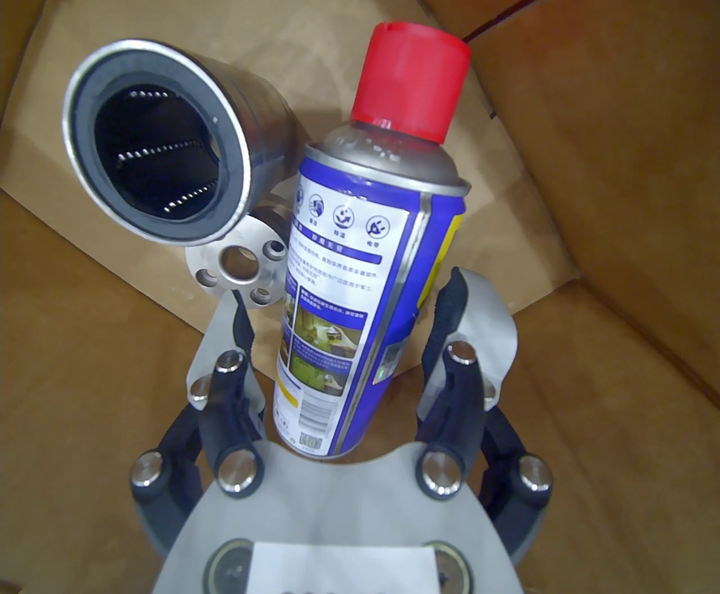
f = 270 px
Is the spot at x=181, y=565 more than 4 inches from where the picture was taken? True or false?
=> false
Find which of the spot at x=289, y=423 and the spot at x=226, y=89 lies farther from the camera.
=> the spot at x=289, y=423
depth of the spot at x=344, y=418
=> 5.0 inches
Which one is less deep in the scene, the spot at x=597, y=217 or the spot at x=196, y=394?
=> the spot at x=196, y=394
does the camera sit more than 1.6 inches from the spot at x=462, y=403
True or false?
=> true
